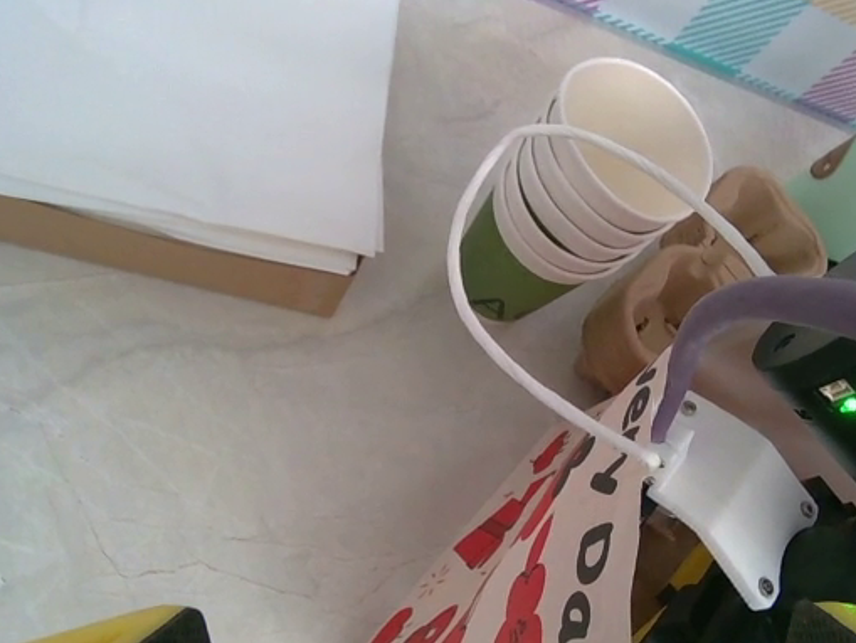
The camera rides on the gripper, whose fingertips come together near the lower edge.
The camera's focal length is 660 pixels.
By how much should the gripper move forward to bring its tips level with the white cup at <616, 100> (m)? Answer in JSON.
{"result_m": 0.288}
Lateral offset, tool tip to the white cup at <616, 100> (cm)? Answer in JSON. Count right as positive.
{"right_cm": 6.1}
